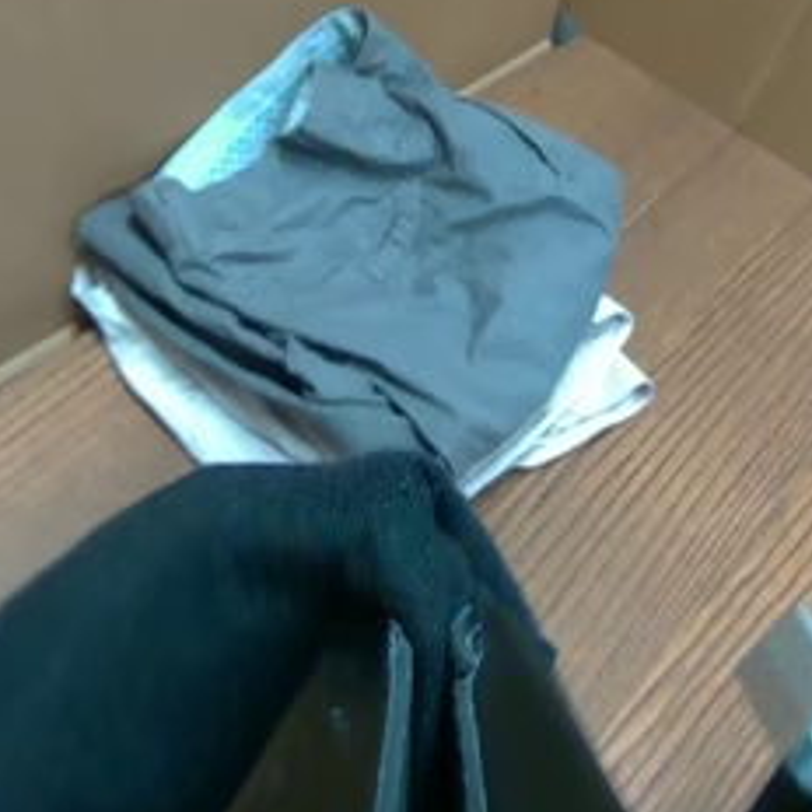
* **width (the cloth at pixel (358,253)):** 26 centimetres
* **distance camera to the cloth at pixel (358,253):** 69 centimetres
